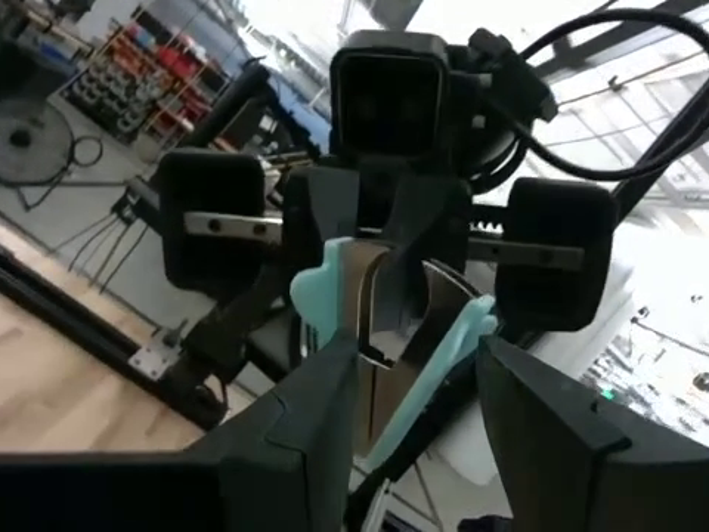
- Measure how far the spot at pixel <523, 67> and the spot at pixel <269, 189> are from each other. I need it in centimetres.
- 14.8 cm
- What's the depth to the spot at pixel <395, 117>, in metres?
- 0.208 m
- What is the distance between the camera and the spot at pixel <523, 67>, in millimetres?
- 248 mm
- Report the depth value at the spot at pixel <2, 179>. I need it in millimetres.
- 2914 mm
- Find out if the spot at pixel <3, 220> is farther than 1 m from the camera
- Yes
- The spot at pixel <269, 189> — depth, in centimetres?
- 22.4 cm
